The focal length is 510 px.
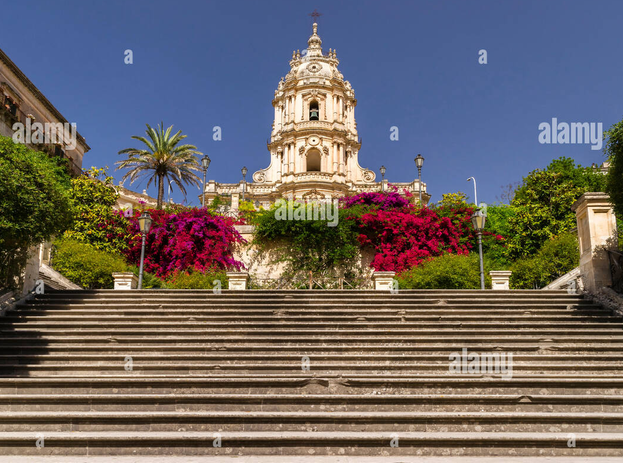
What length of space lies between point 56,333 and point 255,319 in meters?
3.81

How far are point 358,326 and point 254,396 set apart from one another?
154 inches

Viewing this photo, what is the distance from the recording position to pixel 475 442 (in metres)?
5.77

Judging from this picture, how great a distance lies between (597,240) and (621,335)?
331 centimetres

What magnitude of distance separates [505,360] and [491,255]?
16.5 m

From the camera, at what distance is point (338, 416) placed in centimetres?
625

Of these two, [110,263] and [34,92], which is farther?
[34,92]

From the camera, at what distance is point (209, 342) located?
31.1 ft

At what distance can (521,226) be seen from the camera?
25172 millimetres

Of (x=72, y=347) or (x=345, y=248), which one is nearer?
(x=72, y=347)

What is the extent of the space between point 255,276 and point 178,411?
1598cm

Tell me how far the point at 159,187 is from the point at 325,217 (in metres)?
18.9

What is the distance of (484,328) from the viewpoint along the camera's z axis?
993 cm

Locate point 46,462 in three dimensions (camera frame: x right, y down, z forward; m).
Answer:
(-2.75, 2.40, 5.21)

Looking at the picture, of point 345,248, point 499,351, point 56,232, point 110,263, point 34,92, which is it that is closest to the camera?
point 499,351

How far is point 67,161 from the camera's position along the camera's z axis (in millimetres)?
32631

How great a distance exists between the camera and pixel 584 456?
5.70 metres

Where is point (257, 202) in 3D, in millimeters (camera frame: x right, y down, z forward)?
(-5297, -2812, 49526)

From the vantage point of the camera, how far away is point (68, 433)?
5830mm

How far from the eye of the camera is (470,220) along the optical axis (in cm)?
2354

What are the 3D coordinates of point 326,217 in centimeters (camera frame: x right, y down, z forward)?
(66, -60, 2271)

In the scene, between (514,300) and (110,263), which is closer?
(514,300)

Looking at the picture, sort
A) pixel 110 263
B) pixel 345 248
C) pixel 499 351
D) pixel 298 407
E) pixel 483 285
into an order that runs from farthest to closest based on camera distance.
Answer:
pixel 345 248 > pixel 110 263 > pixel 483 285 > pixel 499 351 > pixel 298 407
